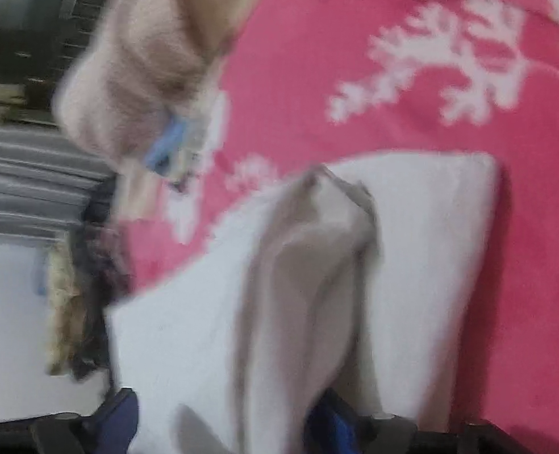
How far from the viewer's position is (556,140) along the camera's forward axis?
11.8 centimetres

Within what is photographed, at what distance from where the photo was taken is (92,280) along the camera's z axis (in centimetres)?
70.6

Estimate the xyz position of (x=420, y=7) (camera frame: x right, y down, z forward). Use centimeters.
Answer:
(7.4, -11.3, 18.8)

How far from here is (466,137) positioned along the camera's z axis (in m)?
0.154

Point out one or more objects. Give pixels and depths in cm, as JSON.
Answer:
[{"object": "blanket", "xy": [541, 275], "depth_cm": 11.6}, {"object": "beige fluffy garment", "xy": [160, 37], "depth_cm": 45.5}]

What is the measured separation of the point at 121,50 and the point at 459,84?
437mm

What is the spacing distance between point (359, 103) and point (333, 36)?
7.0 centimetres

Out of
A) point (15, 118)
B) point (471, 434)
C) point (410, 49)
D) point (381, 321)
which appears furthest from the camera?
point (15, 118)

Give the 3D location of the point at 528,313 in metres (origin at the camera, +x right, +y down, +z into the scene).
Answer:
(0.080, 0.024, 0.117)

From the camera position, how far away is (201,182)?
0.458m

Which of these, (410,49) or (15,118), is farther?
(15,118)

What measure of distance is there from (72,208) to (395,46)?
185.2 cm

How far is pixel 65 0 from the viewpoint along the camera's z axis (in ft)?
8.634

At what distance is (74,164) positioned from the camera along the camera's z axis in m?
1.691

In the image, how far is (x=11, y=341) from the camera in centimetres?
148.0

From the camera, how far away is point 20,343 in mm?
1496

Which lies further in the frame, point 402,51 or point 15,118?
point 15,118

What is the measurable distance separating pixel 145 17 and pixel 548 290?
0.493 meters
